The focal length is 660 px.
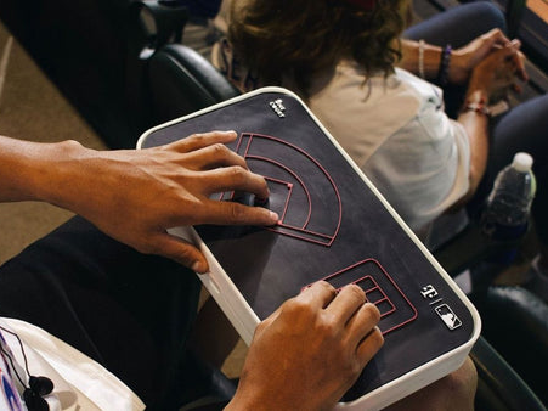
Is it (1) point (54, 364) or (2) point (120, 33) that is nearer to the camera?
(1) point (54, 364)

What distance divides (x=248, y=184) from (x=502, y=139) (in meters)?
0.83

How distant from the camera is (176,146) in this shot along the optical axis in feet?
2.80

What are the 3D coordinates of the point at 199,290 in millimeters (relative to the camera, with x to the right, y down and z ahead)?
(-112, 128, 1010)

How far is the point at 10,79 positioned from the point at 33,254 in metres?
1.29

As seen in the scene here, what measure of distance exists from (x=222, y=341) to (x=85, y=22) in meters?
0.79

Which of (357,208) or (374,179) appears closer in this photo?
(357,208)

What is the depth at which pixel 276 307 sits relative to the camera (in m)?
0.76

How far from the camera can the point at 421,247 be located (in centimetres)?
80

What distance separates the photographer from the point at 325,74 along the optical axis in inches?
44.2

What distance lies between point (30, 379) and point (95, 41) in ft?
3.04

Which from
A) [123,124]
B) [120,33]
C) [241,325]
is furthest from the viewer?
[123,124]

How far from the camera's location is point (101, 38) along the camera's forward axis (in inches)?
57.1

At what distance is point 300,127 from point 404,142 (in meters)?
0.25

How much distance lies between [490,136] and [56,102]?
1280 millimetres

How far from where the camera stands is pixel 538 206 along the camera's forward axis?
5.21ft

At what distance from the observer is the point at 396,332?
739 millimetres

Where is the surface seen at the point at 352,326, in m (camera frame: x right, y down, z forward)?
(0.08, 0.13, 0.70)

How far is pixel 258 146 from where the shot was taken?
2.95 ft

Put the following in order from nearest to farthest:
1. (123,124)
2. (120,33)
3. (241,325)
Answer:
(241,325)
(120,33)
(123,124)

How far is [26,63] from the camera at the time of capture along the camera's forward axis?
2.12 m

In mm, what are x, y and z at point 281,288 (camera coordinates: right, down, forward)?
(9, 96, 768)

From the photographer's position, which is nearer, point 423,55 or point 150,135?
point 150,135
